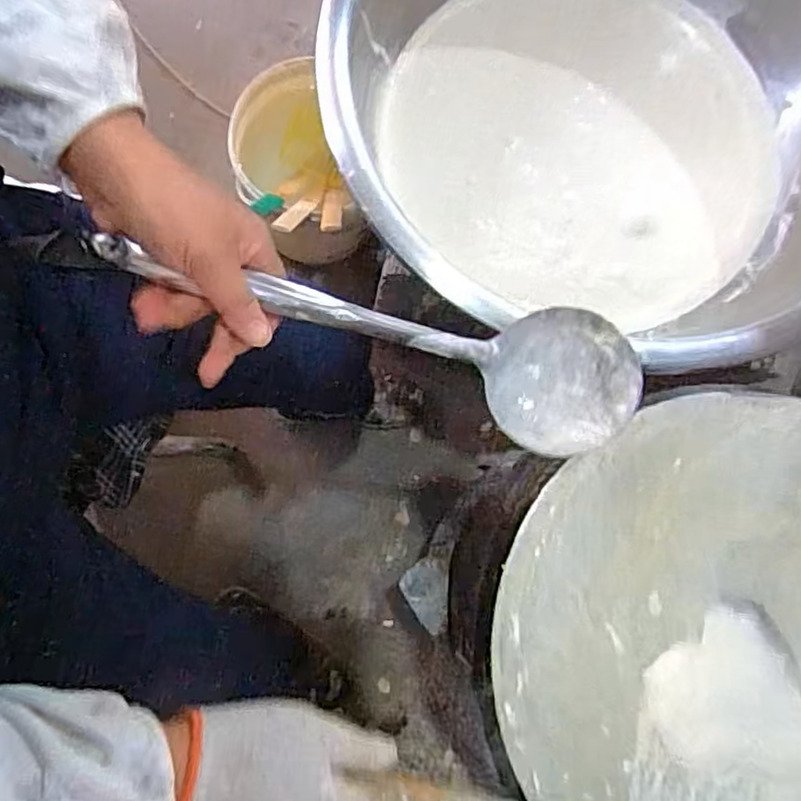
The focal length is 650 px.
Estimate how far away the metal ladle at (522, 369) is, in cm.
40.6
